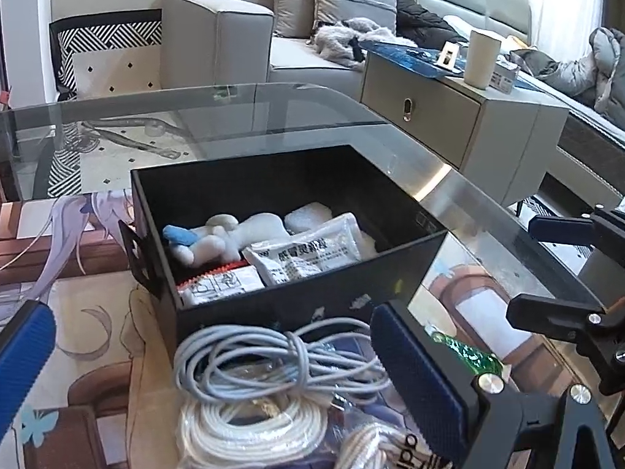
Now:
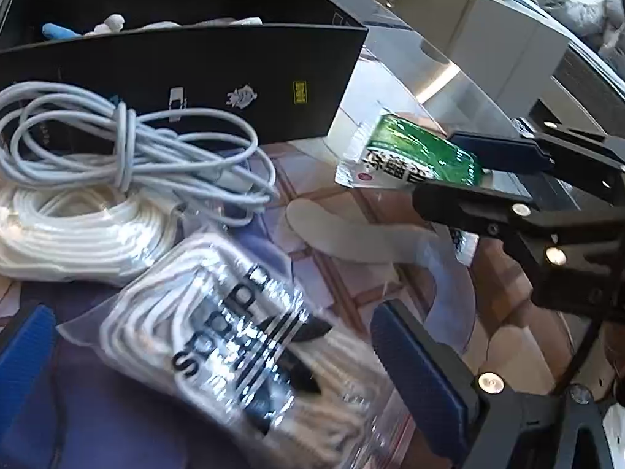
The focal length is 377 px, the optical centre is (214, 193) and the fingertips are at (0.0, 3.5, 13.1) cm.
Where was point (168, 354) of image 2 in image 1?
out of view
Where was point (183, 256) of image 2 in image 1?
[367, 446]
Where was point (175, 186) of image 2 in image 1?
[336, 389]
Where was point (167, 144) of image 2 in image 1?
[327, 359]
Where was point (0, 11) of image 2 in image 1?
[151, 235]
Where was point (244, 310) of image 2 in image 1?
[408, 464]
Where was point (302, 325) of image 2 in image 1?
[440, 461]
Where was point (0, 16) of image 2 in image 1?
[156, 244]
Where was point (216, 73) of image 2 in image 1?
[344, 291]
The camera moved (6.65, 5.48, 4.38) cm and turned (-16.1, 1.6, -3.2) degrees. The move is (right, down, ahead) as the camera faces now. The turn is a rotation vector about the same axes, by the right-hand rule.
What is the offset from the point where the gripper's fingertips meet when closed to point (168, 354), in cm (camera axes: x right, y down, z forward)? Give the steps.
Same point in image 1: out of view, so can't triangulate
Estimated depth: about 10.0 cm
Right of the camera: about -1.3 cm
Down from the camera: about 4.6 cm
Offset = (right, down, depth) - fingertips = (-1.3, 4.6, 10.0) - (0.0, 3.5, 13.1) = (-1.3, 1.1, -3.1) cm
Between the fingers? maybe
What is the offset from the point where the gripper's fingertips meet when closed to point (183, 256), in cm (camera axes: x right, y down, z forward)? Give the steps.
Same point in image 1: (367, 446)
Lens distortion: too large to triangulate
Estimated depth: about 11.7 cm
Right of the camera = (x - centre x) * depth / focal length = (183 - 214) * 11.7 / 377 = -1.0 cm
Down from the camera = (y - centre y) * depth / focal length = (256 - 193) * 11.7 / 377 = 2.0 cm
Offset = (right, down, depth) - fingertips = (-1.0, 2.0, 11.7) - (0.0, 3.5, 13.1) = (-1.0, -1.5, -1.4) cm
Between the fingers? maybe
